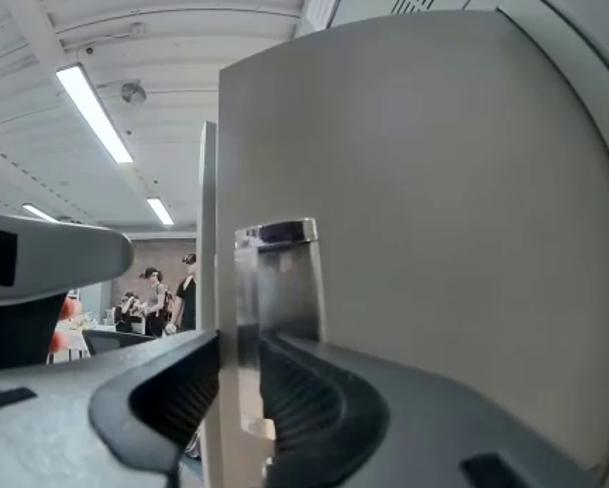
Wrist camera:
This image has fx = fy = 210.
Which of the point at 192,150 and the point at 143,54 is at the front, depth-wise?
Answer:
point at 143,54
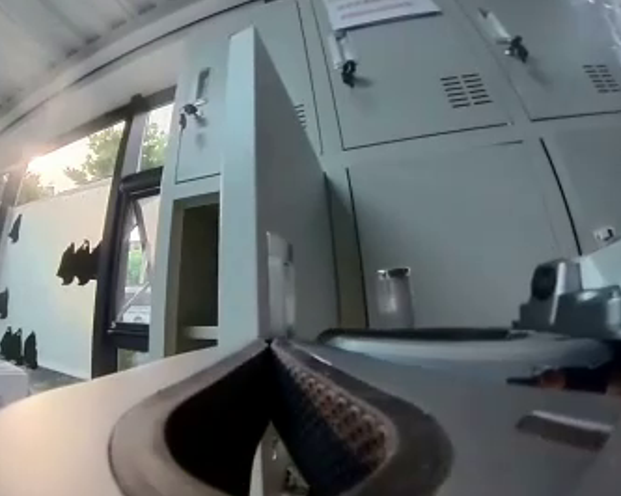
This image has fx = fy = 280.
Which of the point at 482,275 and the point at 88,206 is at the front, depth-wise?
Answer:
point at 482,275
